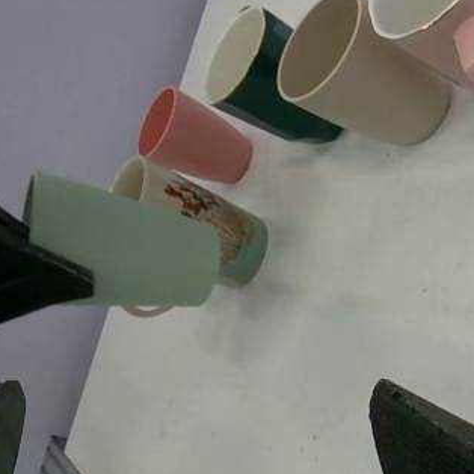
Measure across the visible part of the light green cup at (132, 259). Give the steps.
Actual span ≈ 12.6 cm
Opposite edges: (30, 229), (213, 284)
Apparent span = √((213 − 30)² + (284 − 229)²) = 191 px
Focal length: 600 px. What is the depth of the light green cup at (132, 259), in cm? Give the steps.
Distance from the camera = focal length × actual span / apparent span = 600 × 12.6 / 191 = 39.6 cm
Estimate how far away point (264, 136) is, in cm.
62.3
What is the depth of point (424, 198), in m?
0.412
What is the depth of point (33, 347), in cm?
86.4
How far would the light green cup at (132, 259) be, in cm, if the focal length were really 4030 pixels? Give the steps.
Distance from the camera = focal length × actual span / apparent span = 4030 × 12.6 / 191 = 265.9 cm
